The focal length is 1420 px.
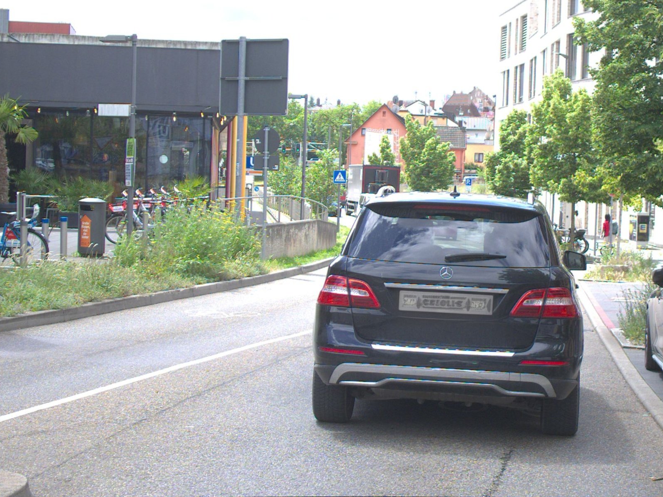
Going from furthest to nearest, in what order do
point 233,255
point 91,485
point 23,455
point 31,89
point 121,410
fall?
1. point 31,89
2. point 233,255
3. point 121,410
4. point 23,455
5. point 91,485

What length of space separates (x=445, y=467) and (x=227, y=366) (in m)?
5.25

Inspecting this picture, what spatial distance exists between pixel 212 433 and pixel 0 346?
582 cm

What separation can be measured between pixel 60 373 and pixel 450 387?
4.92m

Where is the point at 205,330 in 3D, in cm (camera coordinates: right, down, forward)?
(-155, 101, 1757)

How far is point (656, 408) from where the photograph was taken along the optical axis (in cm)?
1218

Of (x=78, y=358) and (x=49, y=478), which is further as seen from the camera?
(x=78, y=358)

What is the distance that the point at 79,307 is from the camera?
59.4ft

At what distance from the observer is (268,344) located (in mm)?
15963

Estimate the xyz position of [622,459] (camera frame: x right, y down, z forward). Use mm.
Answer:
(1930, 1389, 9401)

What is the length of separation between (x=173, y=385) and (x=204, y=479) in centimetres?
400

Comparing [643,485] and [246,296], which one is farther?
[246,296]

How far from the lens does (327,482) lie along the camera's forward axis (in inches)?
325

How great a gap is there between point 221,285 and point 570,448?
47.4 ft

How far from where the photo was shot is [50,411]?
10512mm

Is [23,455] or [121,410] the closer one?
[23,455]

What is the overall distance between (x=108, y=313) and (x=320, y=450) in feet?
33.3

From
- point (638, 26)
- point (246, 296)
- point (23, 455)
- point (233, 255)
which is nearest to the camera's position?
point (23, 455)

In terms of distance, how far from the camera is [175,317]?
1916 centimetres

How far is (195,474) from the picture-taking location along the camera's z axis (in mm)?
8373

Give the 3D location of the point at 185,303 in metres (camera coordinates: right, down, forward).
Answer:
(-2.19, 0.81, 21.21)

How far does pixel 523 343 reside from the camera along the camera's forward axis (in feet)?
30.2

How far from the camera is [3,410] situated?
35.0ft
